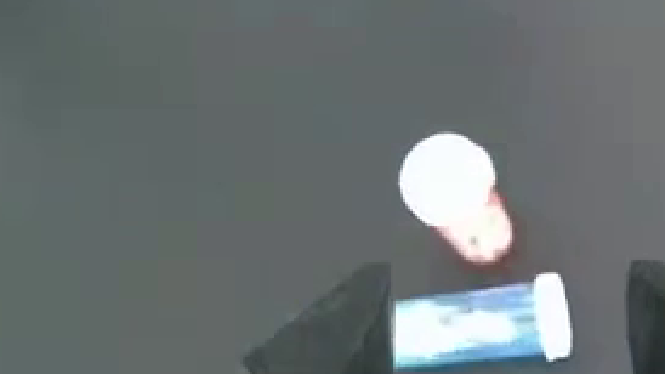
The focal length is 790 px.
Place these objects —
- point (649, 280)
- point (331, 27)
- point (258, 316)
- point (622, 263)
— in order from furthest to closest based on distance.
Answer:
point (331, 27) → point (258, 316) → point (622, 263) → point (649, 280)

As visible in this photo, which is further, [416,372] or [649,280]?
[416,372]

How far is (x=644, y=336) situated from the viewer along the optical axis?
9.4cm

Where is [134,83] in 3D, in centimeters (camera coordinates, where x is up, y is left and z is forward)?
(4.8, 8.9, 37.1)

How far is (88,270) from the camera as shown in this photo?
1.132 feet

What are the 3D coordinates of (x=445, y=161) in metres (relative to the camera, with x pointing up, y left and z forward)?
(0.008, -0.034, 0.234)

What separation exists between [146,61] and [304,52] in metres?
0.079

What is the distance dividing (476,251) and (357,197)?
0.061 m

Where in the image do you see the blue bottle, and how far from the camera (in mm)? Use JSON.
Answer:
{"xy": [481, 326], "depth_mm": 264}

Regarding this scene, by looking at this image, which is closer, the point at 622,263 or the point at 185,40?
the point at 622,263

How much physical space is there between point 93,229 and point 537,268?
0.190 meters

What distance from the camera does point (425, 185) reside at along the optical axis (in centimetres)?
23.4

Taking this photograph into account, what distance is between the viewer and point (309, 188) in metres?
0.319

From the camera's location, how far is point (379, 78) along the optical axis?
12.75 inches

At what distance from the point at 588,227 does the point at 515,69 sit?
2.79 inches

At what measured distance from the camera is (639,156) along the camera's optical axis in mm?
272

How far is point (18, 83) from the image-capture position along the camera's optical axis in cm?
39.8

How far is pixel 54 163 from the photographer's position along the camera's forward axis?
0.372 meters
